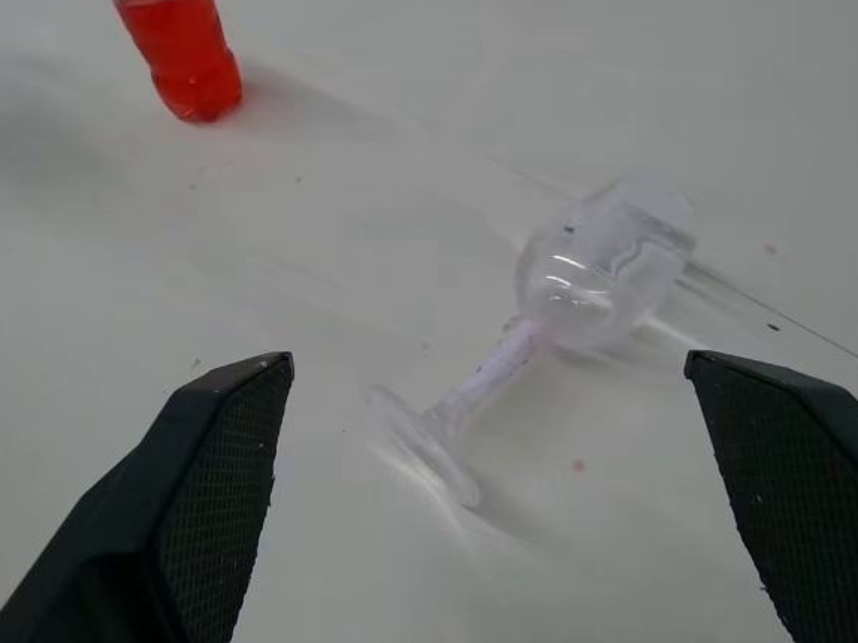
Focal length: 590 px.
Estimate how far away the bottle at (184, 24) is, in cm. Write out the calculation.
Physical size ≈ 5.6 cm
Edge pixels: (137, 47), (216, 10)
Size in the image = √((216 - 137)² + (47 - 10)²) = 87 px
Depth = focal length · physical size / size in the image = 590 · 5.6 / 87 = 38.0 cm
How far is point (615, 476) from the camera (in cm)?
25.1
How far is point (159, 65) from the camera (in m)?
0.392
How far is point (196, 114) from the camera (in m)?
0.419
